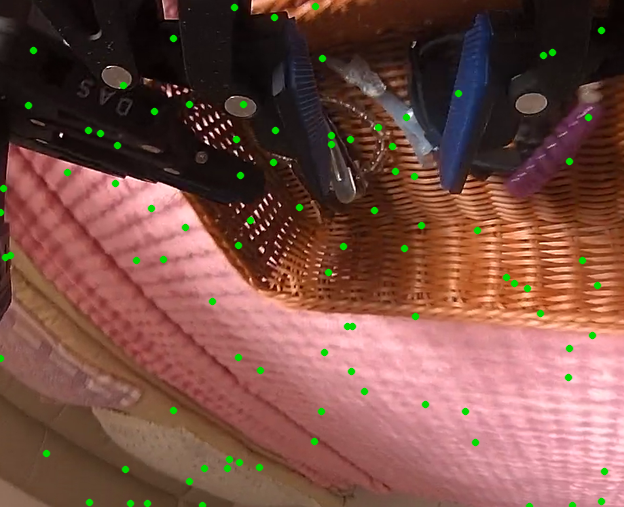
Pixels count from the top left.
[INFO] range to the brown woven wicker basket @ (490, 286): 8.9 in
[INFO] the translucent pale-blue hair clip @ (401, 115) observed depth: 7.5 in
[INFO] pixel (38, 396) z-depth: 42.0 in
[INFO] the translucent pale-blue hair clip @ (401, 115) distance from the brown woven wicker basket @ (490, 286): 4.3 in
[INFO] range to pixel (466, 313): 9.0 in
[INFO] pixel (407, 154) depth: 8.9 in
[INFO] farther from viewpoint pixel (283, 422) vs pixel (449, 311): pixel (283, 422)
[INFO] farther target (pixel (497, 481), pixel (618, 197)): pixel (497, 481)
